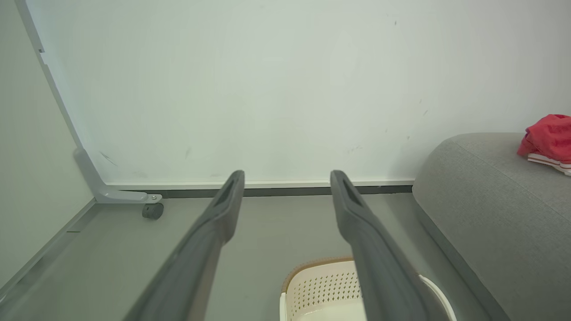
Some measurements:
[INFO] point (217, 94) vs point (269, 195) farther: point (269, 195)
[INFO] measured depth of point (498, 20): 57 centimeters
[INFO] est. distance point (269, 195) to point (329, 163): 26 centimeters
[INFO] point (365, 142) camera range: 74 centimeters
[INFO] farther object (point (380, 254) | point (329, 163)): point (329, 163)
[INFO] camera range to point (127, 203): 74 centimeters
